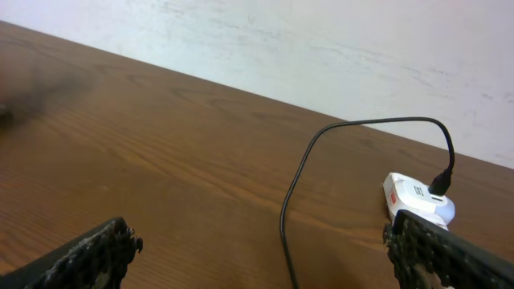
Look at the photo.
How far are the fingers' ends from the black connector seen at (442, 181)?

31.5 centimeters.

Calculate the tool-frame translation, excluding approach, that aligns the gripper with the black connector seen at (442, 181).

22.6 centimeters right, then 10.1 centimeters down.

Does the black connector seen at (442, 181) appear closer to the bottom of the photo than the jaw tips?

No.

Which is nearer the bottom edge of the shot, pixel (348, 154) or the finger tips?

The finger tips.

